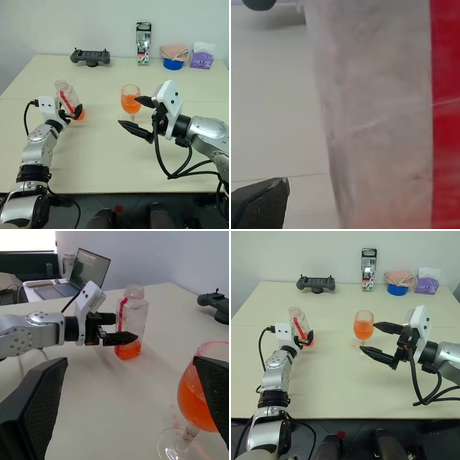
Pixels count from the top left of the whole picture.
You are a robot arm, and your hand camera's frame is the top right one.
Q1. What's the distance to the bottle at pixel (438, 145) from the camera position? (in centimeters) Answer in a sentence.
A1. The range from the camera to the bottle at pixel (438, 145) is 7.3 cm.

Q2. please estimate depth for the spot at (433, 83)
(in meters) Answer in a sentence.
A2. Along the camera's viewing axis, the spot at (433, 83) is 0.068 m out.

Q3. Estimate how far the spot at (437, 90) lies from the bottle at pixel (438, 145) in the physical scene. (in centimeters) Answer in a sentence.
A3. The distance separating the bottle at pixel (438, 145) and the spot at (437, 90) is roughly 1.2 cm.

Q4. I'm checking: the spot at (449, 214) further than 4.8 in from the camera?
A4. No.

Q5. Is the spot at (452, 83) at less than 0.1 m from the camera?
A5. Yes.

